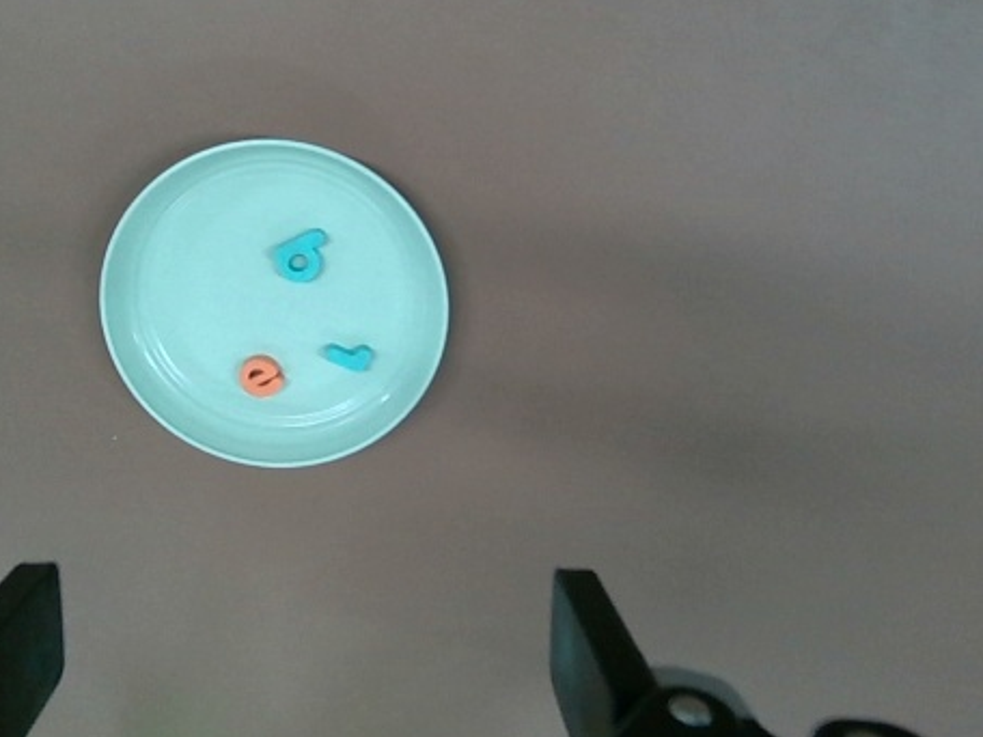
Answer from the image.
Side to side, the width of the blue plate is about 198 mm.
